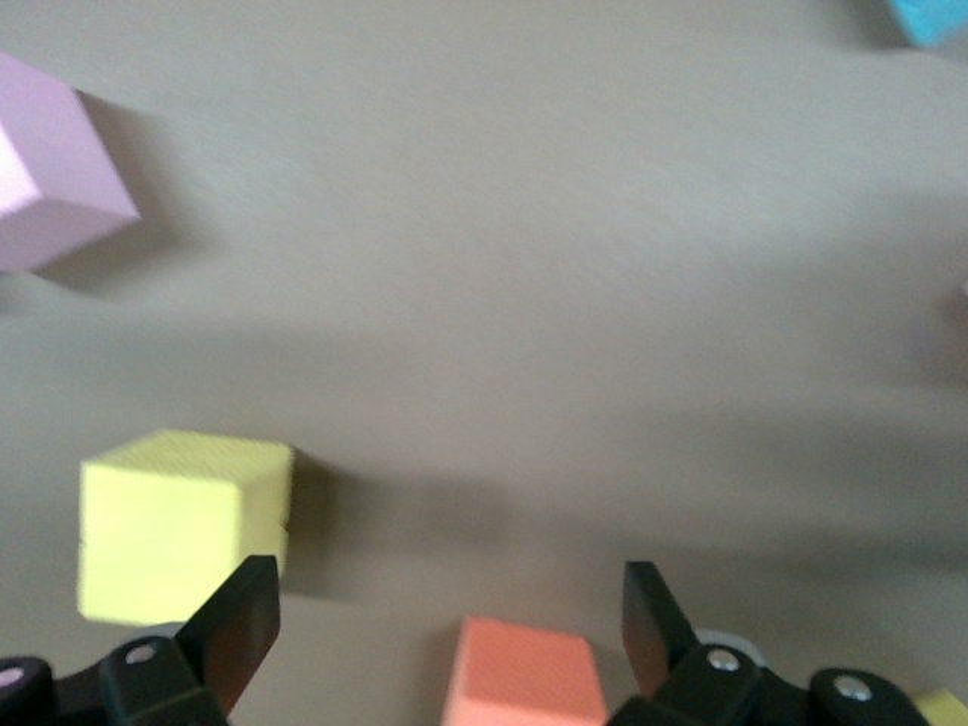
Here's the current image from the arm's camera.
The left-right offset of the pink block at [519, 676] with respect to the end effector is 23 mm to the right.
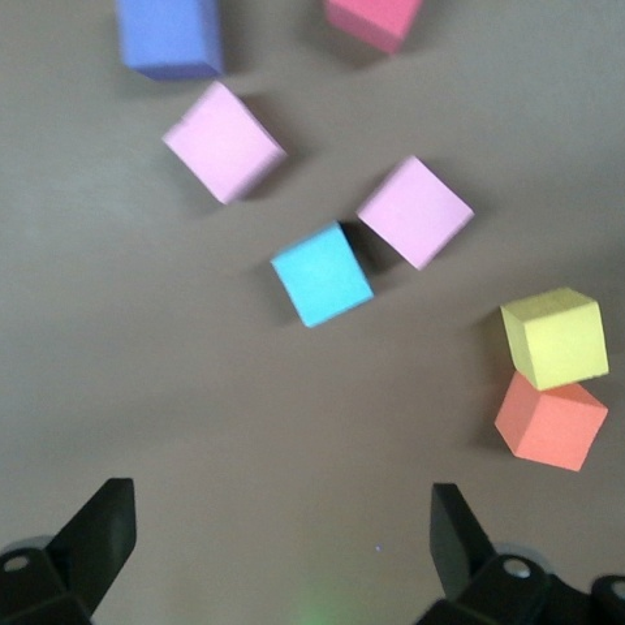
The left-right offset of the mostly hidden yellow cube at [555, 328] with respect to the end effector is 201 mm to the right.
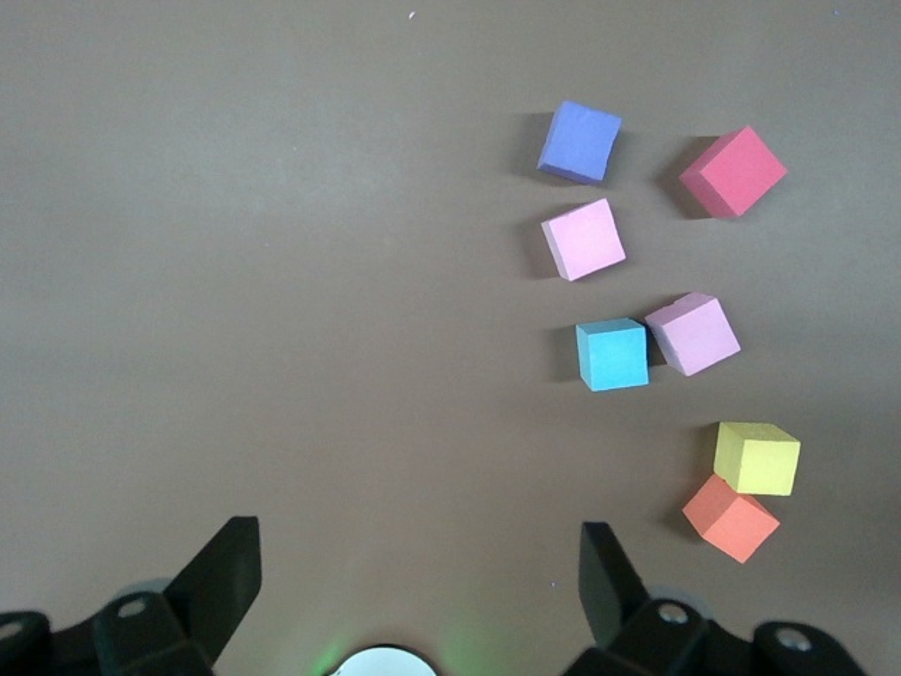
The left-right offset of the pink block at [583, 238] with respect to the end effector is 136 mm to the right.
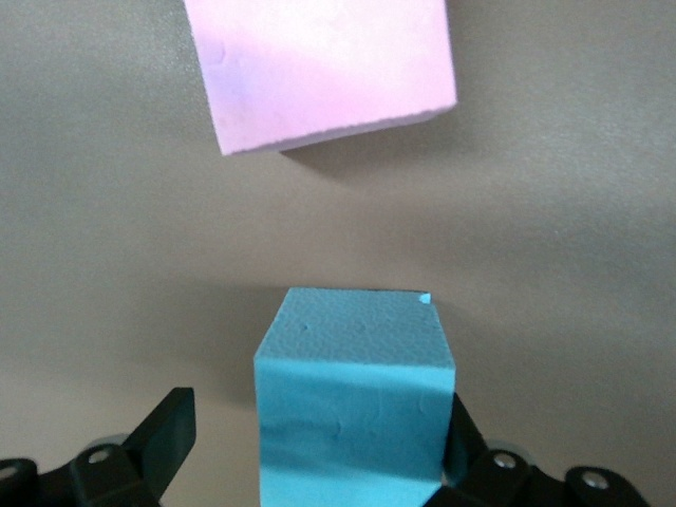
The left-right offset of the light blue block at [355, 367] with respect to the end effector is 14 mm to the right.
